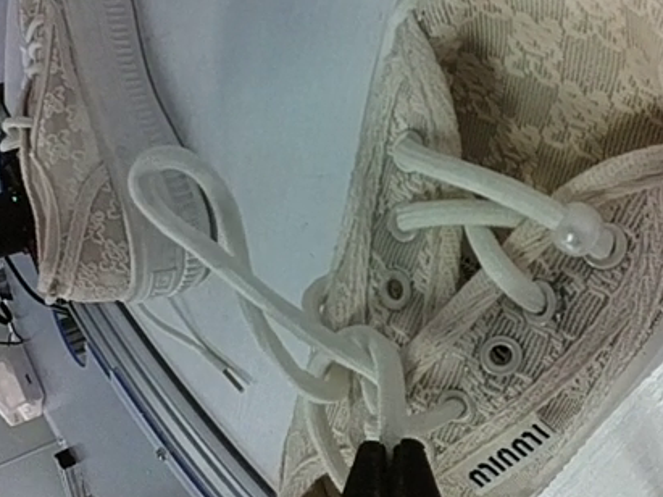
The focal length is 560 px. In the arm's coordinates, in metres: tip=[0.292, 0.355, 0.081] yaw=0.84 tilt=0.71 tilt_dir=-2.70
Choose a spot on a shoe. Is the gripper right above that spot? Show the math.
Shoe: at (91, 112)
Spot straight below the gripper: (473, 398)
Gap right in the picture ≈ -0.224 m
Gap up in the picture ≈ 0.053 m
Picture right, in the arm's axes = (cos(yaw), sin(yaw)) = (cos(0.84), sin(0.84)) = (0.667, 0.745)
Picture up, in the arm's axes = (-sin(yaw), cos(yaw)) = (-0.745, 0.667)
Move = gap right × picture right + gap up × picture up = -0.224 × (0.667, 0.745) + 0.053 × (-0.745, 0.667) = (-0.189, -0.132) m
New position = tip + move = (0.292, 0.355) + (-0.189, -0.132) = (0.103, 0.223) m
Length of the move = √((-0.189)² + (-0.132)²) = 0.231 m
Lined up (within 0.02 m)? 0.231 ≥ 0.02, so no
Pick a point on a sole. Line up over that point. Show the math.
Sole: at (131, 121)
Spot straight below the gripper: (473, 398)
Gap right in the picture ≈ -0.218 m
Gap up in the picture ≈ 0.047 m
Picture right, in the arm's axes = (cos(yaw), sin(yaw)) = (cos(0.84), sin(0.84)) = (0.667, 0.745)
Picture up, in the arm's axes = (-sin(yaw), cos(yaw)) = (-0.745, 0.667)
Move = gap right × picture right + gap up × picture up = -0.218 × (0.667, 0.745) + 0.047 × (-0.745, 0.667) = (-0.180, -0.131) m
New position = tip + move = (0.292, 0.355) + (-0.180, -0.131) = (0.112, 0.224) m
Length of the move = √((-0.180)² + (-0.131)²) = 0.223 m
Lined up to begin with (within 0.02 m)? 0.223 ≥ 0.02, so no
